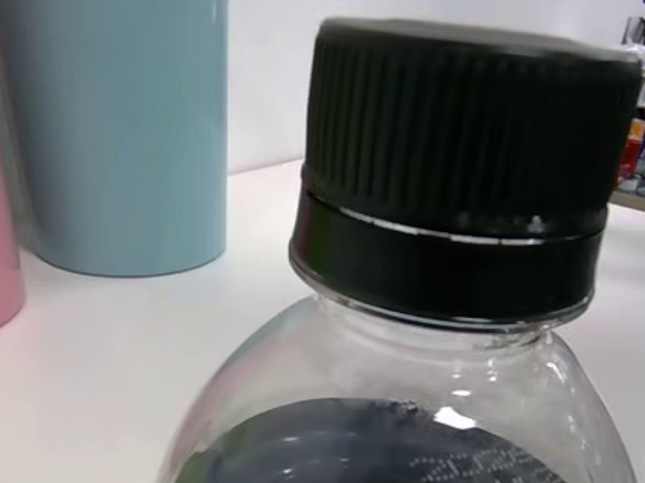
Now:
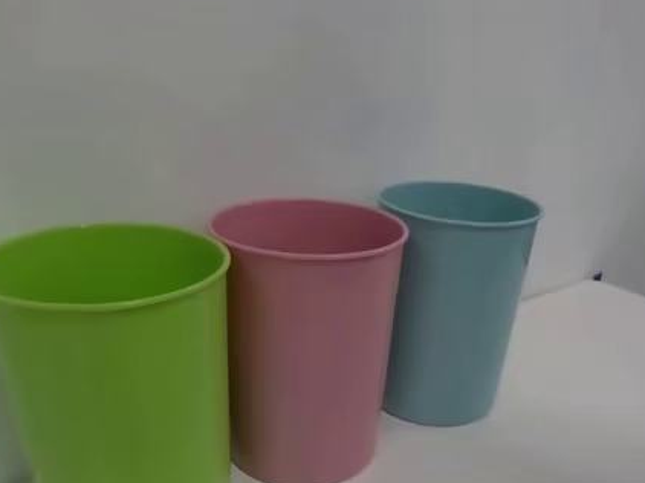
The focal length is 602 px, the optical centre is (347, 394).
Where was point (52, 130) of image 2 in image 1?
out of view
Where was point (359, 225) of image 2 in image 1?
out of view
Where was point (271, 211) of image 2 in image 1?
out of view
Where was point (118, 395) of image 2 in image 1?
out of view
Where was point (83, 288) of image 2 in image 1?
out of view
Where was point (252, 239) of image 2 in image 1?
out of view
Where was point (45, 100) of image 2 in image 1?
out of view
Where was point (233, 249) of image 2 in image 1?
out of view
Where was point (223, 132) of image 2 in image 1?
out of view
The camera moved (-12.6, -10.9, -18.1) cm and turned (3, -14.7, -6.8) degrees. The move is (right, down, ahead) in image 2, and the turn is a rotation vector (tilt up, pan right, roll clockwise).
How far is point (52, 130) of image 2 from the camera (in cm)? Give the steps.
In image 1: out of view, so can't triangulate
Depth by eye ≈ 42.9 cm
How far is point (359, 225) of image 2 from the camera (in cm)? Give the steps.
In image 1: out of view, so can't triangulate
Depth by eye ≈ 55.7 cm
